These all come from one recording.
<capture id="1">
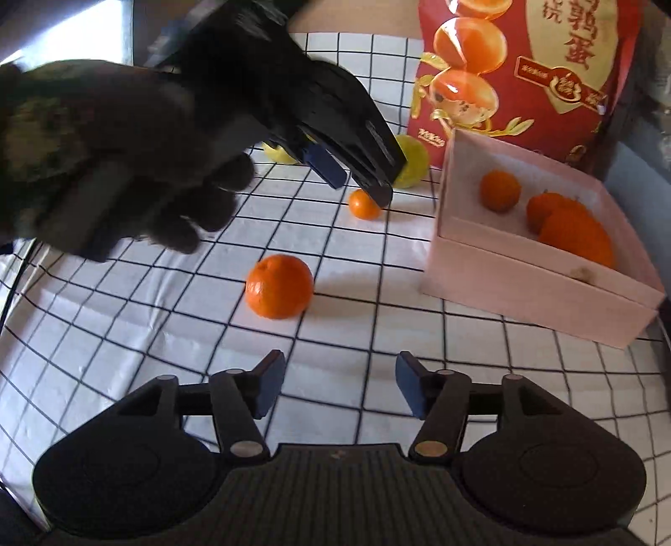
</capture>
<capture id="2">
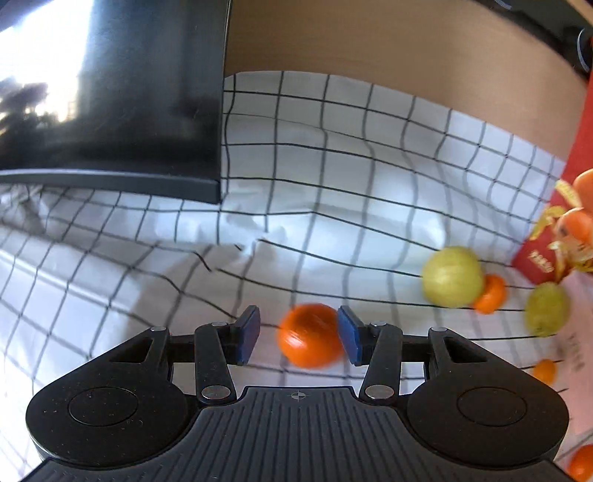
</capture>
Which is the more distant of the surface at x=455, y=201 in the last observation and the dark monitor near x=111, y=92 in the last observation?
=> The surface at x=455, y=201 in the last observation is the more distant one.
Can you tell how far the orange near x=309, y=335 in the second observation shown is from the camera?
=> The camera is 173 mm from the orange near x=309, y=335 in the second observation shown.
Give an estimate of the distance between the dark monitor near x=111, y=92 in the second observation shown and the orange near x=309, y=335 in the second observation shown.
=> The distance is about 218 mm.
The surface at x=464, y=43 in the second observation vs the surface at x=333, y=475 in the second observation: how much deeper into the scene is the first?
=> Around 157 mm, I think.
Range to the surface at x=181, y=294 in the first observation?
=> Maybe 213 mm.
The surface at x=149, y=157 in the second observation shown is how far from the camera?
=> Roughly 167 mm from the viewpoint.
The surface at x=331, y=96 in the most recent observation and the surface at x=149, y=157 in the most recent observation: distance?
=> ~190 mm
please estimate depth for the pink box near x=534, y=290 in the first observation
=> Its depth is about 181 mm.
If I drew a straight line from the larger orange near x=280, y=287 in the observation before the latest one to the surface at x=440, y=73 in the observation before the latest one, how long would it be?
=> They're about 307 mm apart.
